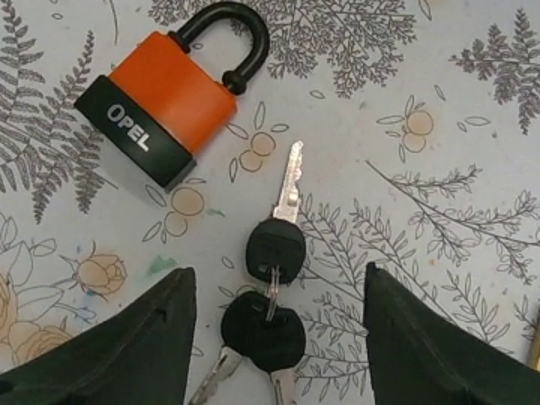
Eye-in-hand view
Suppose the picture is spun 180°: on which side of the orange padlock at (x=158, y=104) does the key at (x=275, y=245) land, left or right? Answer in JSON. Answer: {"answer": "left"}
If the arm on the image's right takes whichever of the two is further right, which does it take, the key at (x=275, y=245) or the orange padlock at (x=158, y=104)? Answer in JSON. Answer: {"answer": "the key"}
